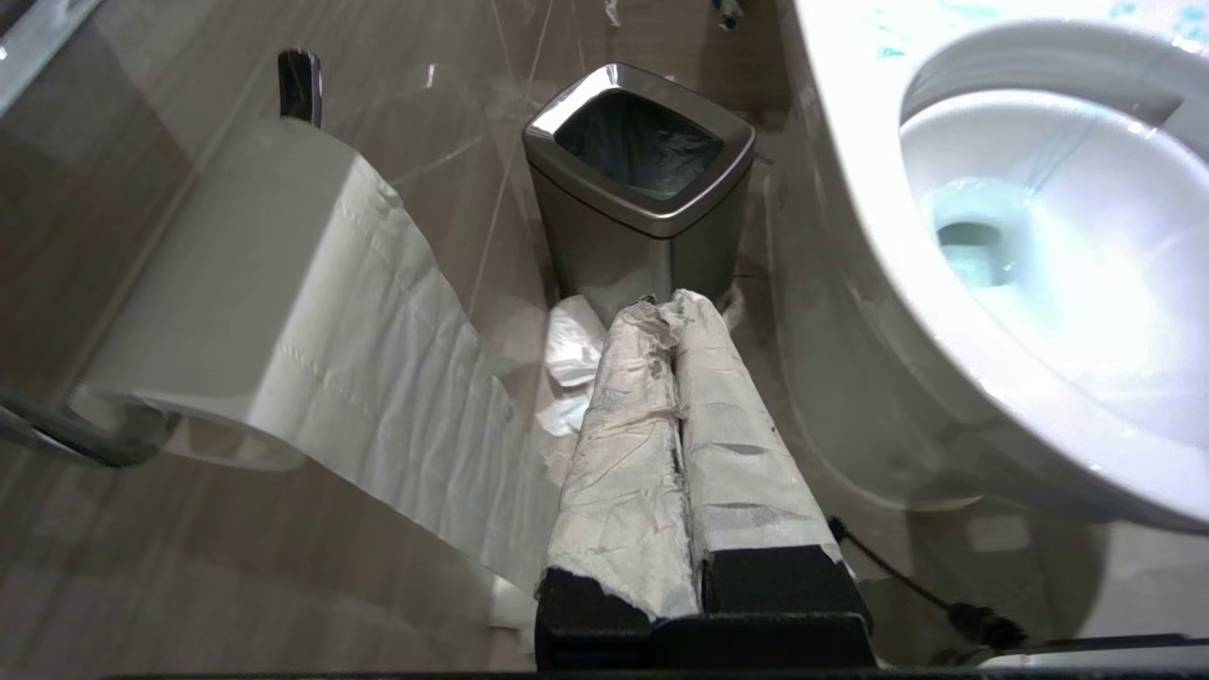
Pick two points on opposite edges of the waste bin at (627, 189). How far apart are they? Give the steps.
Actual size ~ 23.9 cm
Endpoints: (539, 208), (750, 164)
Size in the image = sqrt((750 - 539)**2 + (208 - 164)**2) = 216 px
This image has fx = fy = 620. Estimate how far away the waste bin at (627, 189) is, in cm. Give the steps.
Distance = focal length * actual size / size in the image = 620 * 23.9 / 216 = 68.6 cm
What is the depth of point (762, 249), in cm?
95.9
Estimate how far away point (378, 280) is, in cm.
21.6
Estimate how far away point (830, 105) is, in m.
0.485
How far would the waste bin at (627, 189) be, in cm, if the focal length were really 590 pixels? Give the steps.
Distance = focal length * actual size / size in the image = 590 * 23.9 / 216 = 65.3 cm
